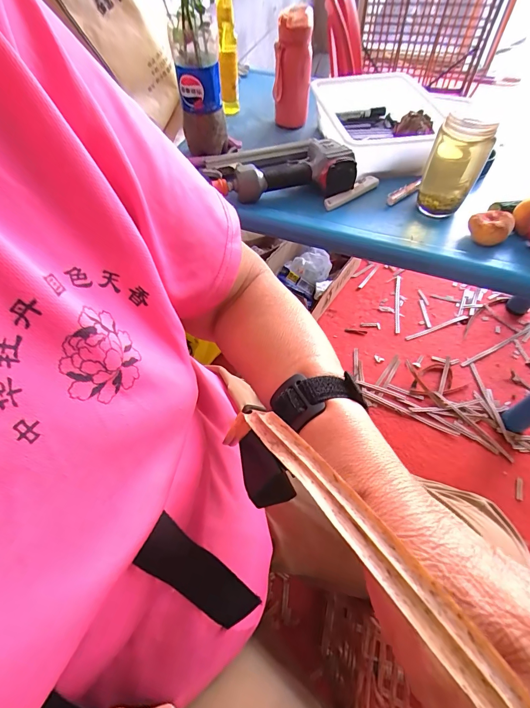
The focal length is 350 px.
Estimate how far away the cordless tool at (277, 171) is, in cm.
58.1
